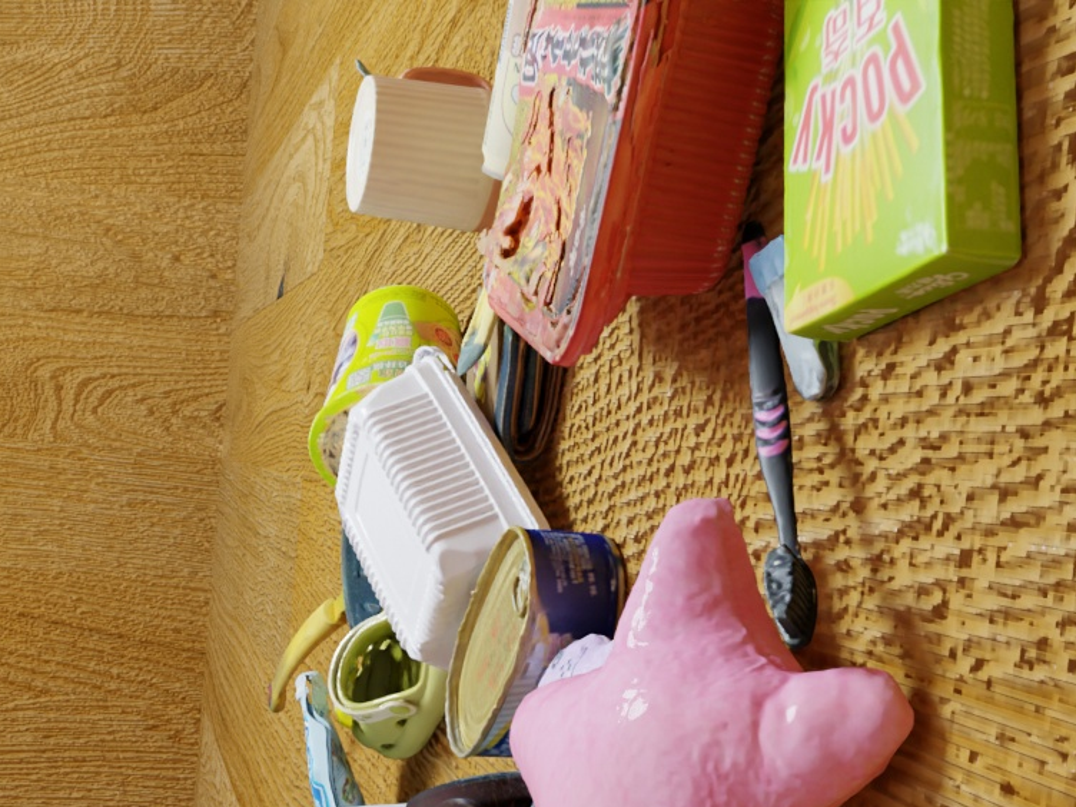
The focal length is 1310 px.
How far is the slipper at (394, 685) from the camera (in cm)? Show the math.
Edges: (337, 645), (434, 735)
True span across the line of sight ≈ 8.9 cm
Apparent span = √((434 − 337)² + (735 − 645)²) = 132 px
Depth = focal length × true span / apparent span = 1310 × 8.9 / 132 = 88.3 cm
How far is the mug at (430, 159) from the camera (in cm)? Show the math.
Edges: (424, 68), (424, 225)
True span across the line of sight ≈ 9.3 cm
Apparent span = 225 − 68 = 157 px
Depth = focal length × true span / apparent span = 1310 × 9.3 / 157 = 77.6 cm
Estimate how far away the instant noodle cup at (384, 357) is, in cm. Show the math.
Edges: (451, 307), (308, 454)
True span across the line of sight ≈ 13.6 cm
Apparent span = √((451 − 308)² + (454 − 307)²) = 205 px
Depth = focal length × true span / apparent span = 1310 × 13.6 / 205 = 86.9 cm
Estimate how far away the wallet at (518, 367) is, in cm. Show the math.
Edges: (481, 290), (529, 460)
True span across the line of sight ≈ 10.1 cm
Apparent span = √((529 − 481)² + (460 − 290)²) = 177 px
Depth = focal length × true span / apparent span = 1310 × 10.1 / 177 = 74.8 cm
